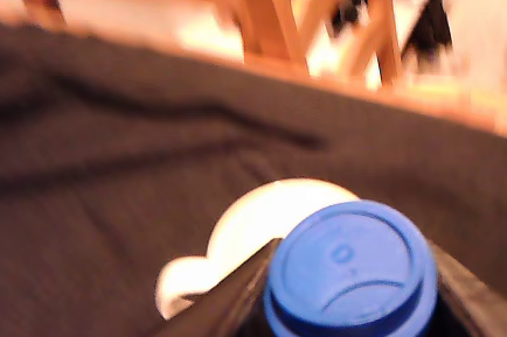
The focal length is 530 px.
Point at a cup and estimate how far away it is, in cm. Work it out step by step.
Location: (351, 292)
Edge pixels: (265, 307), (433, 305)
Apparent size = sqrt((433 - 265)^2 + (307 - 305)^2) = 168 px
Physical size ≈ 2.9 cm
Depth = focal length * physical size / apparent size = 530 * 2.9 / 168 = 9.1 cm
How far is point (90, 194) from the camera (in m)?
0.36
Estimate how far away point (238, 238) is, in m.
0.23
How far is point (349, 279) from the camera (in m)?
0.09
